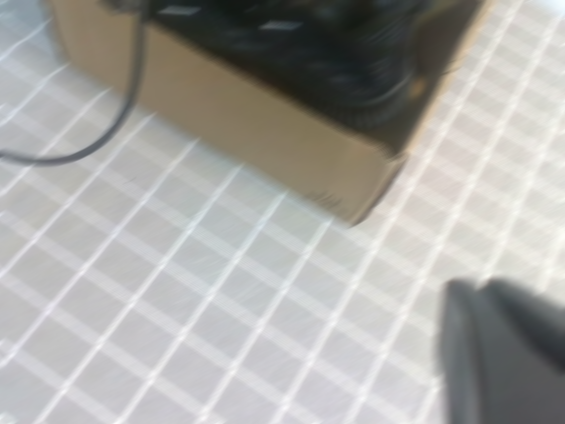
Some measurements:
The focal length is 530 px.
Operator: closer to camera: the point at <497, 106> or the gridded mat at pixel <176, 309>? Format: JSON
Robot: {"estimate": "gridded mat at pixel <176, 309>"}
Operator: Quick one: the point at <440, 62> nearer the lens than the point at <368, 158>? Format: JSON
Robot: {"estimate": false}
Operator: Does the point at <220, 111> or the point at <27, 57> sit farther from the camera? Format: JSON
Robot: {"estimate": "point at <27, 57>"}
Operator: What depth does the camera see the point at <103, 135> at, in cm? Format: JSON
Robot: {"estimate_cm": 48.5}
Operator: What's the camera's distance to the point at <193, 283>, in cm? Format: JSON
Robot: {"estimate_cm": 44.0}
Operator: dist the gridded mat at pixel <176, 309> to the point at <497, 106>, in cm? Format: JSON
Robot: {"estimate_cm": 39.4}
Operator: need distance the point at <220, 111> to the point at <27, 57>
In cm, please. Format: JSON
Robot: {"estimate_cm": 21.6}
